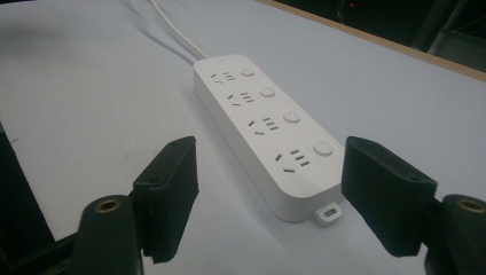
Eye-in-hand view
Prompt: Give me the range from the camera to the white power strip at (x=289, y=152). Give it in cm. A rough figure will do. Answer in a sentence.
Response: The white power strip at (x=289, y=152) has a depth from the camera of 18 cm.

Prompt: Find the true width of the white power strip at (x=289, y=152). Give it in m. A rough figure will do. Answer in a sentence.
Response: A gripper closing on the white power strip at (x=289, y=152) needs an opening of about 0.07 m.

